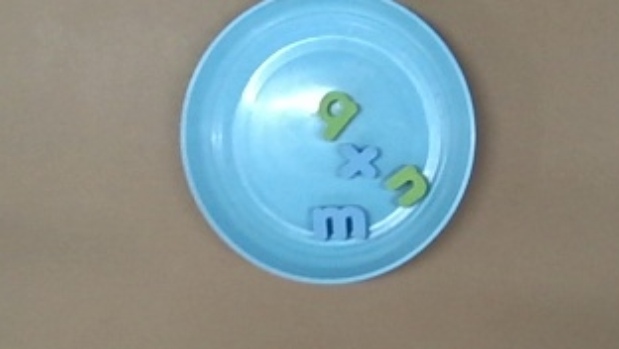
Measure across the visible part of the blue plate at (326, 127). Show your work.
True size ≈ 19.9 cm
Edge pixels: (181, 134), (475, 134)
Size in pixels = 475 - 181 = 294 px
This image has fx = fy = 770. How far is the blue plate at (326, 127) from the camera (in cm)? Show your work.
Depth = focal length · true size / size in pixels = 770 · 19.9 / 294 = 52.1 cm
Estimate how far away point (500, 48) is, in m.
0.520
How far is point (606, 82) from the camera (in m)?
0.514
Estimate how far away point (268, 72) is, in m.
0.535
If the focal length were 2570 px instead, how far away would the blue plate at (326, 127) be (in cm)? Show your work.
Depth = focal length · true size / size in pixels = 2570 · 19.9 / 294 = 174.0 cm
